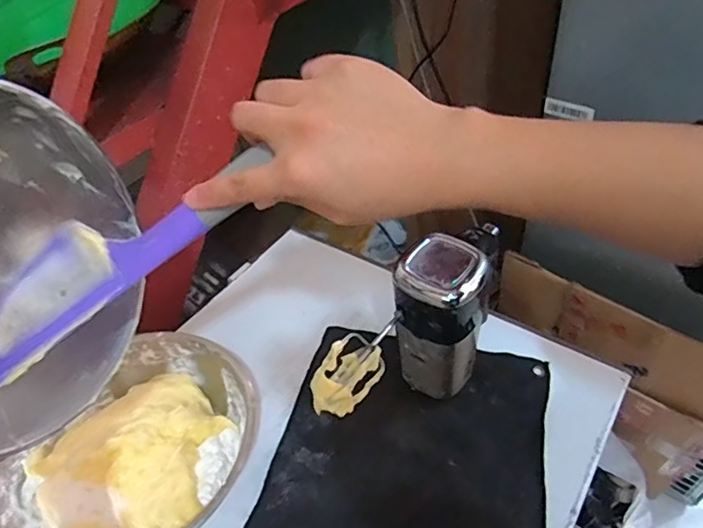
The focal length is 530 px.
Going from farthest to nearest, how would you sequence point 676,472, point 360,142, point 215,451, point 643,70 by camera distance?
1. point 676,472
2. point 643,70
3. point 215,451
4. point 360,142

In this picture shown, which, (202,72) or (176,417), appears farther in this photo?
(202,72)

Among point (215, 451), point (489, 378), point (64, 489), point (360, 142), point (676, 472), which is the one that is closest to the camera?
point (360, 142)

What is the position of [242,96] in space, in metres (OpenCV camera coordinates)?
(-0.157, -0.247, 0.803)

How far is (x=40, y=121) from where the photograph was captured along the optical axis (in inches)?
14.87

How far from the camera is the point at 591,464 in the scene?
528 millimetres

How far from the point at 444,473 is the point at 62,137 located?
0.454 metres

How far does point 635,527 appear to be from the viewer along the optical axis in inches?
31.43

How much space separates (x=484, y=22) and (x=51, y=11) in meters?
0.809

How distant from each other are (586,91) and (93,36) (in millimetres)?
734

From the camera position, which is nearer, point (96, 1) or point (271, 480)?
point (271, 480)

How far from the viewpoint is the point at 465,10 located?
114.2cm

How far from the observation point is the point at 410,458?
55.5 cm

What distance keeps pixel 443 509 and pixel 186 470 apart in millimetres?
252

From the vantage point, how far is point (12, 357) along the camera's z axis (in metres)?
0.376

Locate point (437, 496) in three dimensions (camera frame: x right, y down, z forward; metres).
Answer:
(0.089, 0.237, 0.527)

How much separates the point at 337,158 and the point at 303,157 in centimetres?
1.7

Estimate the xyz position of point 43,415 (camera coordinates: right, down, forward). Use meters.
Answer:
(-0.206, 0.102, 0.373)

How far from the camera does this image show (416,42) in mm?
1012

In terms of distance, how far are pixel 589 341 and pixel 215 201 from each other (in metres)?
0.854

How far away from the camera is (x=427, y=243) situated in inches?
19.83

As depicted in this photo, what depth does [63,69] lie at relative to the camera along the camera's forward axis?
63.3 centimetres

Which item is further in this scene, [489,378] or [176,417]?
[489,378]
